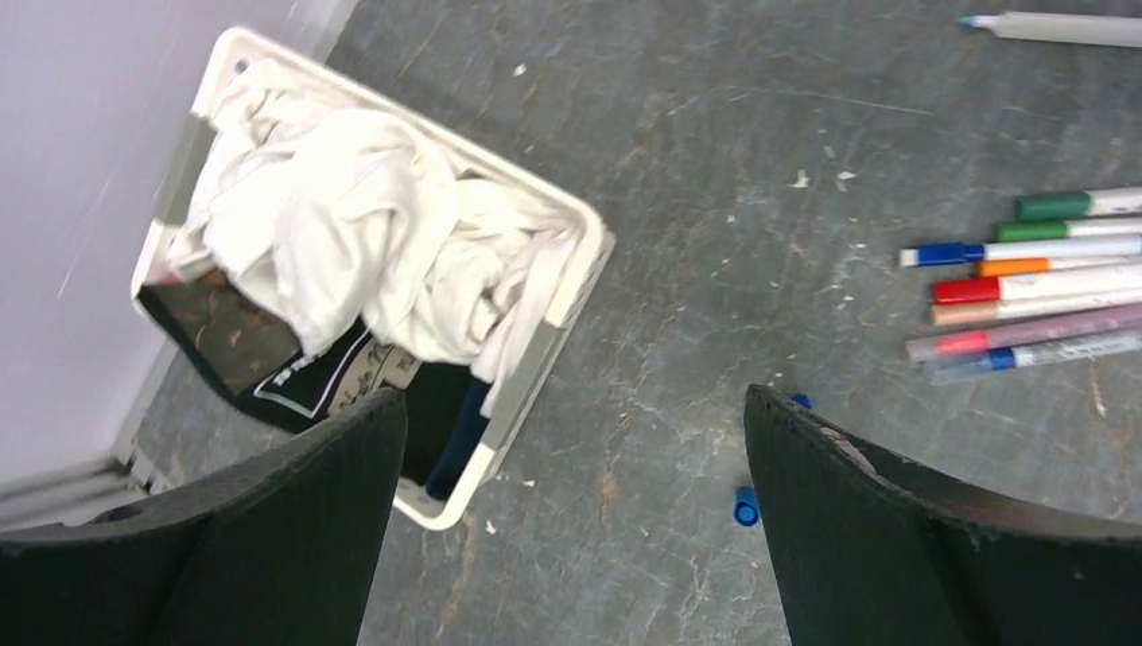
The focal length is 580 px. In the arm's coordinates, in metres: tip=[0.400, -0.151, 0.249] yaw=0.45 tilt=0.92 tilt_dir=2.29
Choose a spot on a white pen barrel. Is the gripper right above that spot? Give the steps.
White pen barrel: at (1088, 30)
Where the gripper would land: (699, 350)
Offset right in the picture ≈ 0.201 m
Offset up in the picture ≈ 0.167 m
Picture right, in the arm's axes = (cos(yaw), sin(yaw)) = (cos(0.45), sin(0.45)) = (0.900, 0.435)
Picture up, in the arm's axes = (-sin(yaw), cos(yaw)) = (-0.435, 0.900)
Move = offset right · picture right + offset up · picture up = 0.201 · (0.900, 0.435) + 0.167 · (-0.435, 0.900) = (0.108, 0.238) m
New position = tip + move = (0.400, -0.151) + (0.108, 0.238) = (0.508, 0.087) m
Length of the move = √(0.108² + 0.238²) = 0.261 m
Lined up (within 0.02 m)? 0.261 ≥ 0.02, so no
